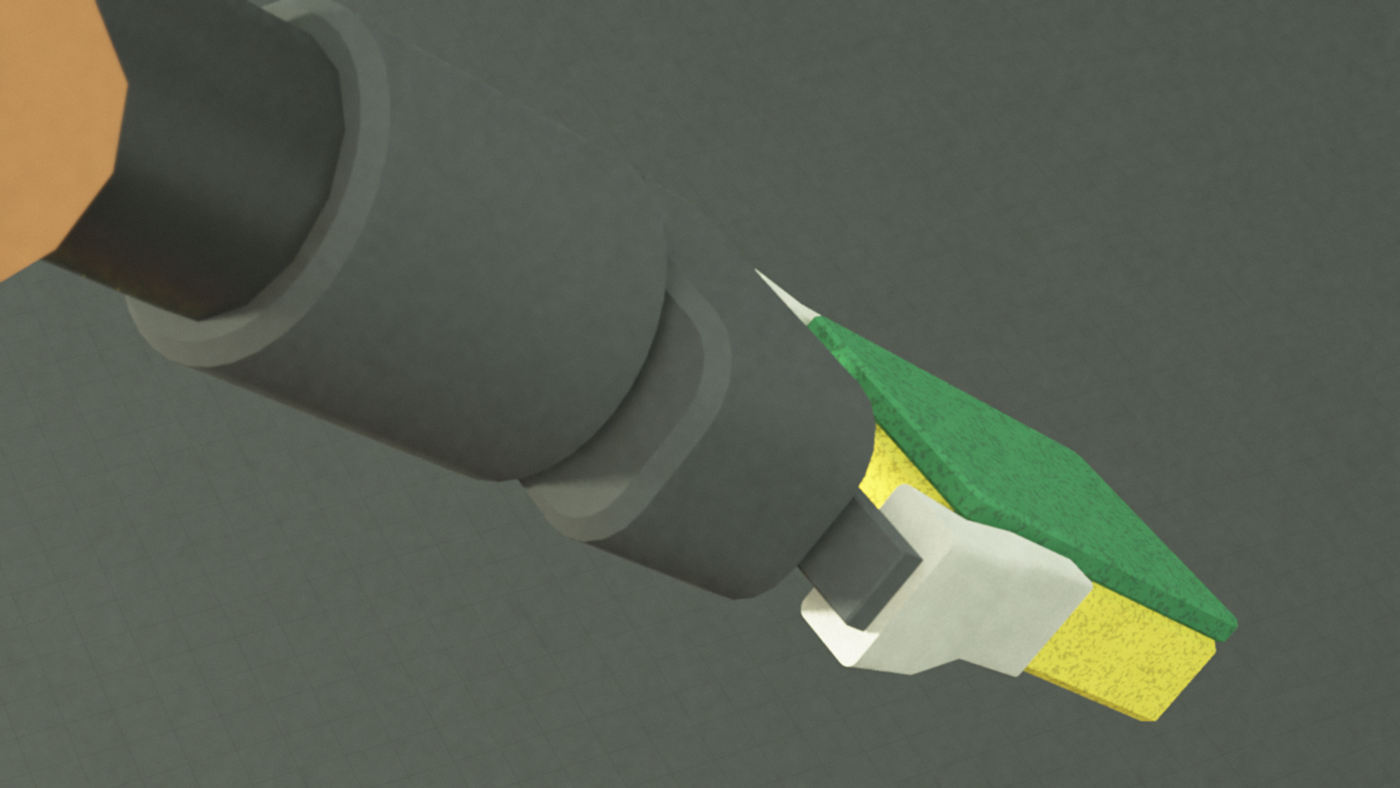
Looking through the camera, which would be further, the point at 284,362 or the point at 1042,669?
the point at 1042,669

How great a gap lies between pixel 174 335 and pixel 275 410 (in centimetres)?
68.4

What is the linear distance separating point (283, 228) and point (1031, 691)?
0.649 metres

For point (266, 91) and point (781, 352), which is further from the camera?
point (781, 352)

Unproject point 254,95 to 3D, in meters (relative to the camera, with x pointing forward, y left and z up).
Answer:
(0.388, 0.063, 0.042)

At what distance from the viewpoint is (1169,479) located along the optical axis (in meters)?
1.095

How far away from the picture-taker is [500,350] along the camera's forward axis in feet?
1.386

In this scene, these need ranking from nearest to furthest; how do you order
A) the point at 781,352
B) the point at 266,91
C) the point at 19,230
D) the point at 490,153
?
the point at 19,230 < the point at 266,91 < the point at 490,153 < the point at 781,352

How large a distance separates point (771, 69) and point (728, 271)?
0.820 m

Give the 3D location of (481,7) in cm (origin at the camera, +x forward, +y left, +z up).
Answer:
(131.0, 10.3, 18.3)

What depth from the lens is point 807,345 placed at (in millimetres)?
470

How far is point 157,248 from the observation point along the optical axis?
15.29 inches

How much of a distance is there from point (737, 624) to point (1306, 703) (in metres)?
0.210

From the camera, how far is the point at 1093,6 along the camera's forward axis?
4.413ft

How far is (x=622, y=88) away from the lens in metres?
1.268

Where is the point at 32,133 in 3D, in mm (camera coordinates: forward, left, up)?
(351, 85, 33)

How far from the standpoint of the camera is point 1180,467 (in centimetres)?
110.1

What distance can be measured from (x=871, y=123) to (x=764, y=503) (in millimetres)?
821

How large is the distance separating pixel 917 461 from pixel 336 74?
15.7cm

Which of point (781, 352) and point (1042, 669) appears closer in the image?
point (781, 352)

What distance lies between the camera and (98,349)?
111.0 centimetres

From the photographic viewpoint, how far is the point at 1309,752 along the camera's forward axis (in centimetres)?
99.2

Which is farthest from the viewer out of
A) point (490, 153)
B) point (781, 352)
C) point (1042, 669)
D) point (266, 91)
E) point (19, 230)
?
point (1042, 669)
